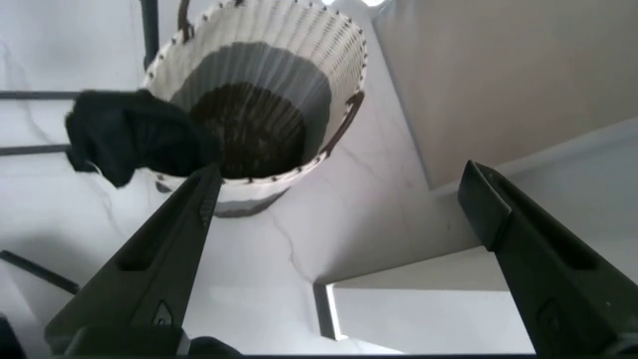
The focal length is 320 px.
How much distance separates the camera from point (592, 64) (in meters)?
0.837

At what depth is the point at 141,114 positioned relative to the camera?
0.421 meters

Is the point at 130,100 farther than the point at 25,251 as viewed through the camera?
No

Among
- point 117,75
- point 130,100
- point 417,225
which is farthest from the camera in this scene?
point 417,225

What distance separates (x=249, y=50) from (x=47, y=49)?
0.561 metres

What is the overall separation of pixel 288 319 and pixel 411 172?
2.357 ft

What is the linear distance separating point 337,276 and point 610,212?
0.785 m

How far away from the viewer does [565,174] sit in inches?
36.75

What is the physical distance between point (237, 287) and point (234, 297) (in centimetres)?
2.8

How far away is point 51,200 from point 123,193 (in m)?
0.150

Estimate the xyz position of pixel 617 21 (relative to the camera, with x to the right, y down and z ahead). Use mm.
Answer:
(741, -391, 795)

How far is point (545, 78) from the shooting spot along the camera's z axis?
92.5 centimetres

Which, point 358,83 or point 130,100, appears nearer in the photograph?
point 130,100

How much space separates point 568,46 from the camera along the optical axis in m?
0.877

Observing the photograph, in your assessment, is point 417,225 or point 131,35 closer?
point 131,35

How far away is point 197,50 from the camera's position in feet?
2.035

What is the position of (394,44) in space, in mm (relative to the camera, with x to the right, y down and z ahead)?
(321, -569, 1358)

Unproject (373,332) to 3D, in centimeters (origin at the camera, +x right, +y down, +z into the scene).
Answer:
(13.1, 36.1, 76.0)

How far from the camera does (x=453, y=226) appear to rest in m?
1.319

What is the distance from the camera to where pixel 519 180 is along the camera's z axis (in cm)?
103.8

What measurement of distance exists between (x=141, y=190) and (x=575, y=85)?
1.204 meters

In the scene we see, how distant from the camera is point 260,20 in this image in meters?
0.691

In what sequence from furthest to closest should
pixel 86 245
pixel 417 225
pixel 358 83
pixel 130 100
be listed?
pixel 417 225
pixel 86 245
pixel 358 83
pixel 130 100
